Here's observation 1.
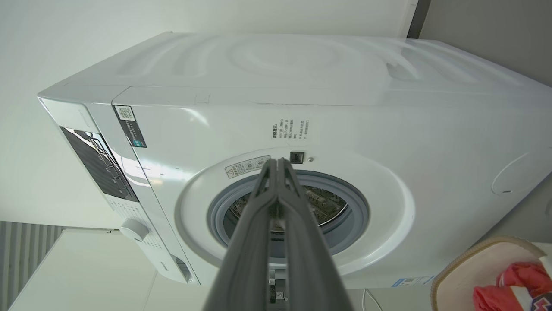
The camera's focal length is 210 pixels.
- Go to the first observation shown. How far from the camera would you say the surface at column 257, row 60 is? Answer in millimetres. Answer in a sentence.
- The camera sees the surface at column 257, row 60 at a depth of 413mm.
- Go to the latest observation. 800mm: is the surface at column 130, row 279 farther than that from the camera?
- Yes.
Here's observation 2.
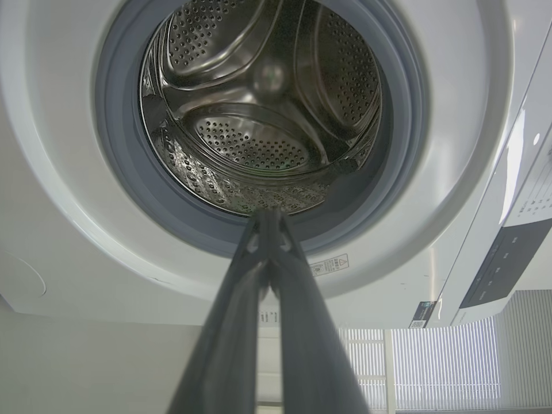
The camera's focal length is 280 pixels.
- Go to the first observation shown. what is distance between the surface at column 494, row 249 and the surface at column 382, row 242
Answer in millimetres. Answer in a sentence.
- The distance separating the surface at column 494, row 249 and the surface at column 382, row 242 is roughly 203mm.
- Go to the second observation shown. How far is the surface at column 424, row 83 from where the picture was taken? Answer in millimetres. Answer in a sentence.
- The surface at column 424, row 83 is at a depth of 263mm.
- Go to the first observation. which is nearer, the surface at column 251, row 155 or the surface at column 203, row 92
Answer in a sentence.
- Of the surface at column 251, row 155 and the surface at column 203, row 92, nearest the camera position is the surface at column 203, row 92.
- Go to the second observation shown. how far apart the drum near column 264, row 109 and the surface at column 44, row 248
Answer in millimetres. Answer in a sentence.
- The Euclidean distance from the drum near column 264, row 109 to the surface at column 44, row 248 measures 498mm.
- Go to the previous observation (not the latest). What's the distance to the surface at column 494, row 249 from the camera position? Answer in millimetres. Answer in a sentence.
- From where the picture was taken, the surface at column 494, row 249 is about 356mm away.
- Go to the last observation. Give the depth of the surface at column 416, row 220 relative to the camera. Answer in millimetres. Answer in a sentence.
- Seen from the camera, the surface at column 416, row 220 lies at a depth of 347mm.
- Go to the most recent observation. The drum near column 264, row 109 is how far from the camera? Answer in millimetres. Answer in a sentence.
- From where the picture was taken, the drum near column 264, row 109 is about 662mm away.
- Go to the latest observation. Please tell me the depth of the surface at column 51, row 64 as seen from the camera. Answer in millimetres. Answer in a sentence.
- The range from the camera to the surface at column 51, row 64 is 265mm.
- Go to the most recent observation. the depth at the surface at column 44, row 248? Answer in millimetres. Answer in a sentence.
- The surface at column 44, row 248 is at a depth of 381mm.
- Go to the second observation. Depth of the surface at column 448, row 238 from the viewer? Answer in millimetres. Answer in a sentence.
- From where the picture was taken, the surface at column 448, row 238 is about 345mm away.
